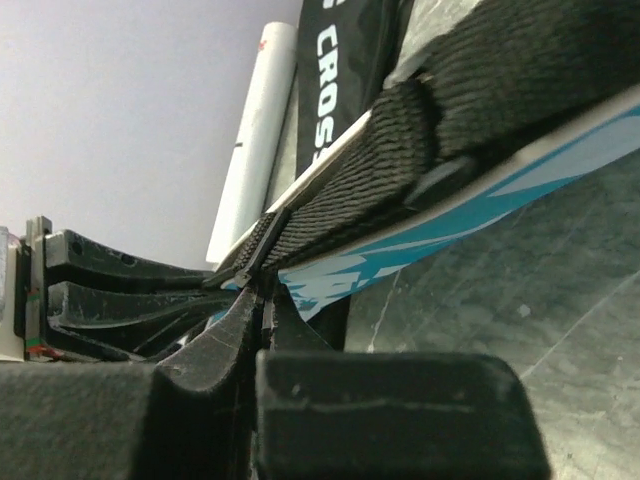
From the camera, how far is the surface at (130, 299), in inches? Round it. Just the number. 9
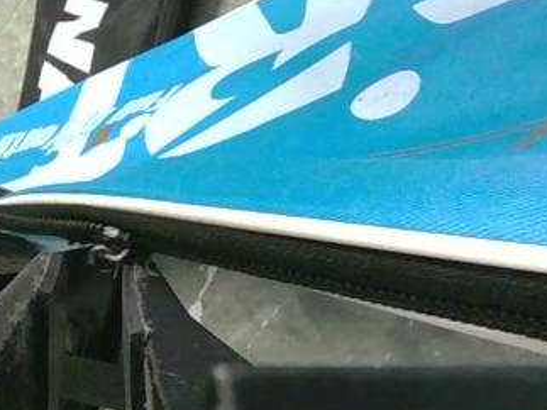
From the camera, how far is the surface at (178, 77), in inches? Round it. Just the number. 11
